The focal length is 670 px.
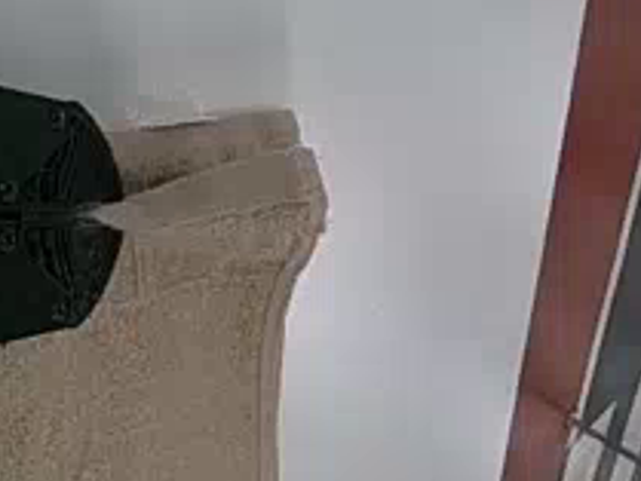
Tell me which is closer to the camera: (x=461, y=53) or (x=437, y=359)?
(x=461, y=53)

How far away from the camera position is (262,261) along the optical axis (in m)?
0.286

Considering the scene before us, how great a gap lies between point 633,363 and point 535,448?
1.038m

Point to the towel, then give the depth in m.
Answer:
(111, 461), 0.279 m

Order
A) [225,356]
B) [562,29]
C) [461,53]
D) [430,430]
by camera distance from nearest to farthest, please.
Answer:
1. [225,356]
2. [461,53]
3. [562,29]
4. [430,430]

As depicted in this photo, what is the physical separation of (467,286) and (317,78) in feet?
0.700

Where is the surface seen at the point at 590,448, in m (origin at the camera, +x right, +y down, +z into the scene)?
(1.646, 1.269, 4.016)

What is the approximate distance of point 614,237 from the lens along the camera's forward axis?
3014 mm

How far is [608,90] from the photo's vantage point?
244.8cm

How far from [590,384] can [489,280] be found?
3406 mm

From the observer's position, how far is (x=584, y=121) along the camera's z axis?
7.861ft

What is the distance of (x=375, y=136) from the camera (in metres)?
0.320

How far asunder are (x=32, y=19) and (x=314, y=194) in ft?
0.418

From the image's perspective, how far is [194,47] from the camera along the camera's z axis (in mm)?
235

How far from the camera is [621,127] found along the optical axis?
2638 mm

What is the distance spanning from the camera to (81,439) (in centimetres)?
26.3

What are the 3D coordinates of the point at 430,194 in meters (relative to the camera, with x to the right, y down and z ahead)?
(0.062, -0.026, 0.370)

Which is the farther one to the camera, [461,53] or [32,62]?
[461,53]
